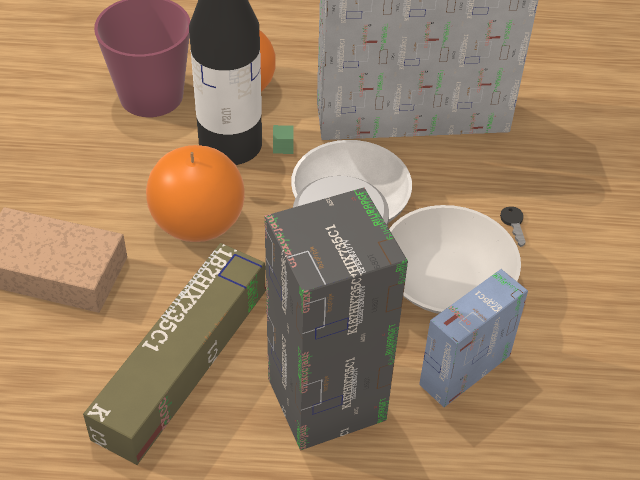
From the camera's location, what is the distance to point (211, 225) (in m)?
0.905

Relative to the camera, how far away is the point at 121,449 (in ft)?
2.618

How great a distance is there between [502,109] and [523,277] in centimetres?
18.0

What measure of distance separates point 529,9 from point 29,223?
0.464 metres

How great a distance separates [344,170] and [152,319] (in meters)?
0.232

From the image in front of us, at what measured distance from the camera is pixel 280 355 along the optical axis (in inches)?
30.94

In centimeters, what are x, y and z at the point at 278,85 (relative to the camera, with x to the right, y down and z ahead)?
(-4.1, -15.4, 108.2)

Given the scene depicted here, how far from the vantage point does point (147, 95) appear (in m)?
1.020

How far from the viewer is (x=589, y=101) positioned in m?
1.078

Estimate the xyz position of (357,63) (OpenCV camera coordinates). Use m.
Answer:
(0.033, -0.157, 0.964)

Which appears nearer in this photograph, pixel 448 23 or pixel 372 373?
pixel 372 373

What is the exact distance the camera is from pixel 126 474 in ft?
2.624

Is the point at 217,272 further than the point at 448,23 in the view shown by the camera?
No

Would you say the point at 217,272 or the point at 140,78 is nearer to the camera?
the point at 217,272

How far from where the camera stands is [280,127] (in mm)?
1015

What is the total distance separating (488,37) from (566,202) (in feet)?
0.547

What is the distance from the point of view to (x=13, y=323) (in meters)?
0.886
